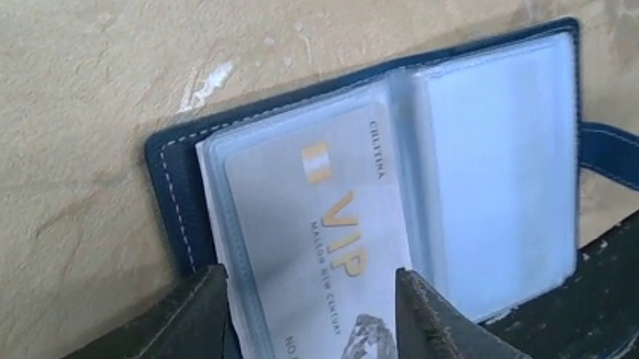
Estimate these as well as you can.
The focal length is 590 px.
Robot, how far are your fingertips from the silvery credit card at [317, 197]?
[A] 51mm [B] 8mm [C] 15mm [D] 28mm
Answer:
D
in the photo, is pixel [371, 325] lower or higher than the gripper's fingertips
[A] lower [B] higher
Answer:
A
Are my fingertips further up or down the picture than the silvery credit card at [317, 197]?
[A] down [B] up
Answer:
A
